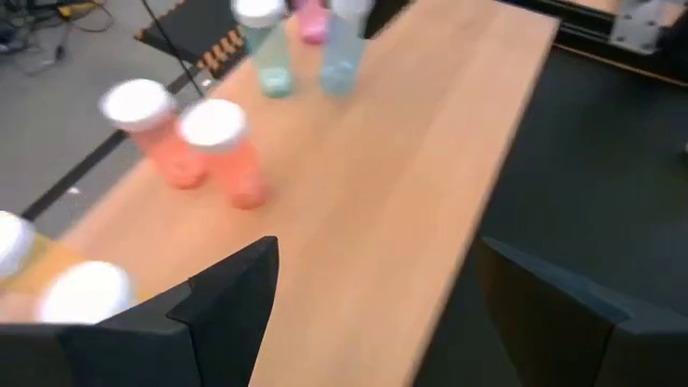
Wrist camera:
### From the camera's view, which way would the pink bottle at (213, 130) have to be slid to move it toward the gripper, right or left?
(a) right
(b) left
a

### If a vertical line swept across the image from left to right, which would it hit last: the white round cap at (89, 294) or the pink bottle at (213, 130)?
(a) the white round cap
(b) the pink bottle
b

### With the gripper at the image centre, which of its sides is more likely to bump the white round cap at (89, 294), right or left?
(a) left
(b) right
a

